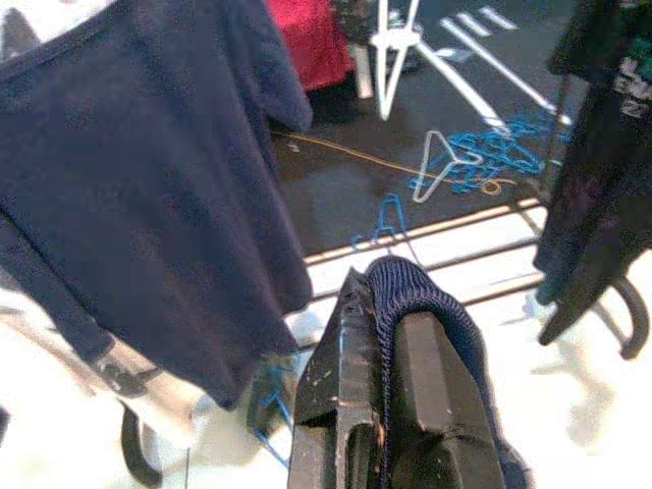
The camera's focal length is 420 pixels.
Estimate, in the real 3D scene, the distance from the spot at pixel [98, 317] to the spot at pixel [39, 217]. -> 11.3 centimeters
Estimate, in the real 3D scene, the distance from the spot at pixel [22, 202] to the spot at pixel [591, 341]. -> 95.7 centimeters
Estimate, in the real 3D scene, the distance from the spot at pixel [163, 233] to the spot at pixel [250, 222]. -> 11.7 centimeters
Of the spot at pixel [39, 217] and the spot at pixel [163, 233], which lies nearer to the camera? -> the spot at pixel [39, 217]
